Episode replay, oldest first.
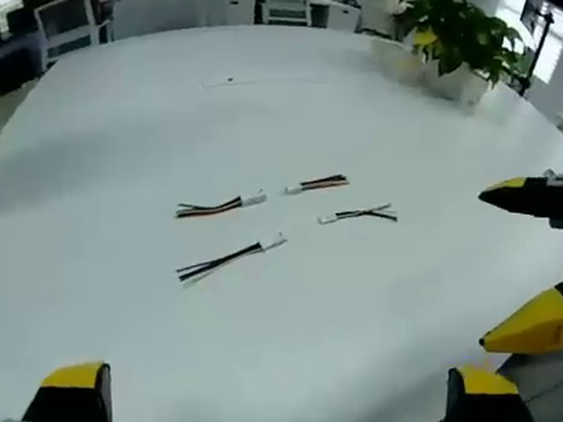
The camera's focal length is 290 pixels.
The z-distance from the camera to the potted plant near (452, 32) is 52.1 cm.
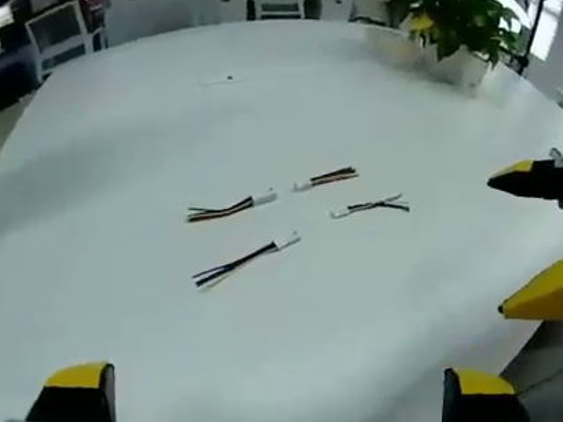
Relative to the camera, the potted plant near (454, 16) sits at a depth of 49.1 cm.
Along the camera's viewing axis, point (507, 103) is 66.4 cm out.
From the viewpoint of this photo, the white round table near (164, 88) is 48.8 cm away.
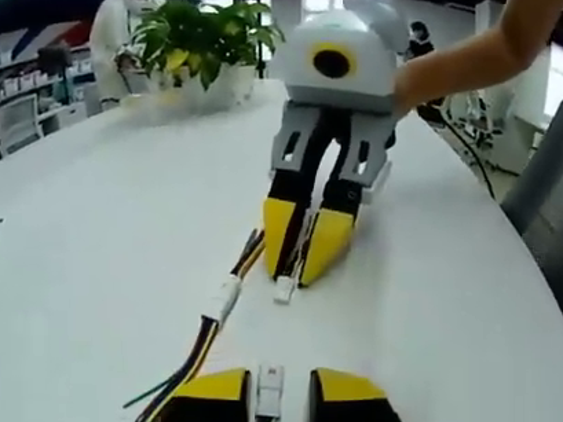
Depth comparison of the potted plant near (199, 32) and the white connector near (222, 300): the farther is the potted plant.
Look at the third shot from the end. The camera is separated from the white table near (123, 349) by 17.8 cm.
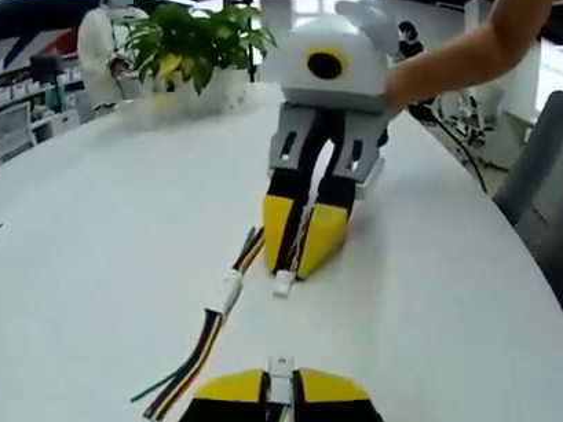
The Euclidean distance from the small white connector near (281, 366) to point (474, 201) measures 28.7 cm.
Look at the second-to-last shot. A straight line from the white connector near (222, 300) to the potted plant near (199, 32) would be 64.3 cm long.
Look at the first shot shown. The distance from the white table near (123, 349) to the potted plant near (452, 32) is 84.6 cm.
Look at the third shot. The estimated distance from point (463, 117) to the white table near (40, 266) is 418.9 cm.
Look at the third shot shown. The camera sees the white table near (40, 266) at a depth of 18.0 cm.
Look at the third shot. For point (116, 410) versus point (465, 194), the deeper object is point (465, 194).
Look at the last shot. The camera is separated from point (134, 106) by 63.9 cm.
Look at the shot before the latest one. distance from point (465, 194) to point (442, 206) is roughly 6.5 cm
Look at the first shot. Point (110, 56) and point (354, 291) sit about 87.0 cm from each other.
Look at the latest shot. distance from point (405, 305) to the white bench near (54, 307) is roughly 23.4 cm
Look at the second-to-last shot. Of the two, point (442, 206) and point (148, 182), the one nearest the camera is point (442, 206).
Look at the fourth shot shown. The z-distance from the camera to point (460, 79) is 26.6 cm.
